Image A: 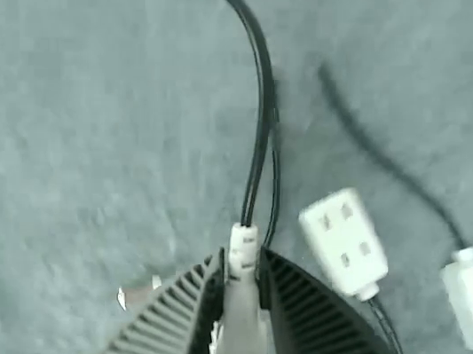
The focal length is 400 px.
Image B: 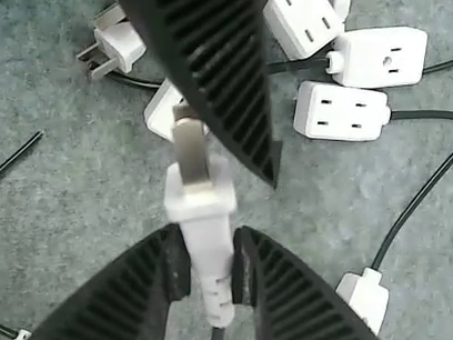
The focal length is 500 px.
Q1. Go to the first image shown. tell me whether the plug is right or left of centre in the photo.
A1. Right

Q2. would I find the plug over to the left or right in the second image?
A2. Right

